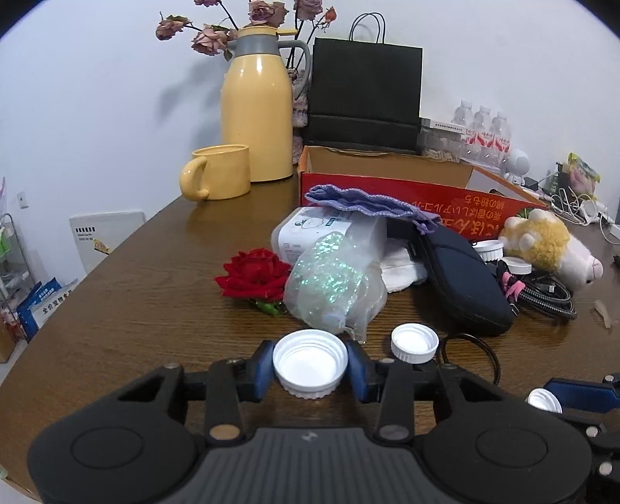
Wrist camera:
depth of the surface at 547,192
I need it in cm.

~67.0 centimeters.

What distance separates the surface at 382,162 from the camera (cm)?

~47.0 centimeters.

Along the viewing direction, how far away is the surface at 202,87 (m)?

~0.629 meters.

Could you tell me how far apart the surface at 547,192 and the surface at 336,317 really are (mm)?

~964 millimeters.

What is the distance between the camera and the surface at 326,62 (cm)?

~51.3 centimeters.

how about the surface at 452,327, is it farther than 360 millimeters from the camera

No.

